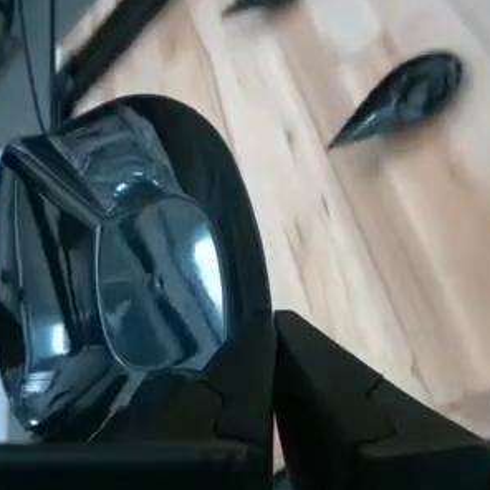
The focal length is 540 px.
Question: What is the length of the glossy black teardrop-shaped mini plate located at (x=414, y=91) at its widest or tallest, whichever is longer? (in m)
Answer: around 0.084 m

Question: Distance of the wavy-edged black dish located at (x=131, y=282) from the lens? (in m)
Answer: around 0.141 m

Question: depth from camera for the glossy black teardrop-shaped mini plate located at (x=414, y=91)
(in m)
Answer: around 0.351 m

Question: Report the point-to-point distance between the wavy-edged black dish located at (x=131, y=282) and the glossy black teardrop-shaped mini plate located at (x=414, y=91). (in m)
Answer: around 0.280 m

